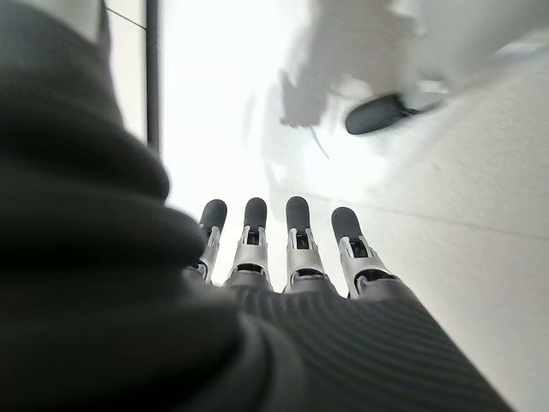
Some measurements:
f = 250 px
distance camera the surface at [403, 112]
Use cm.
47.9 cm.
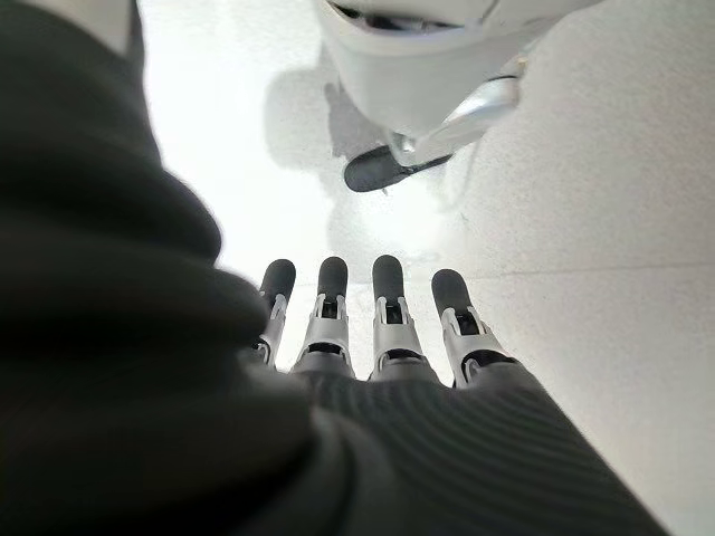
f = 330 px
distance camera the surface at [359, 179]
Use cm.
54.9 cm.
